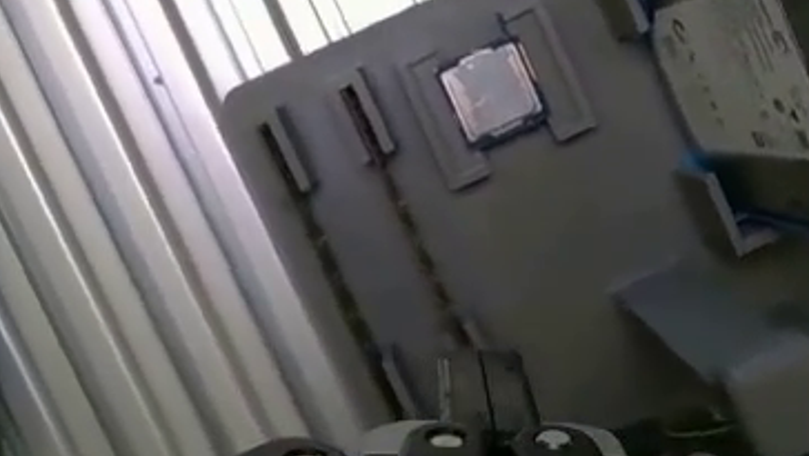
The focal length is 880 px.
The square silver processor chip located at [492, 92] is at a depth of 0.35 meters.
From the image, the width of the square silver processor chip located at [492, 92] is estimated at 0.03 meters.
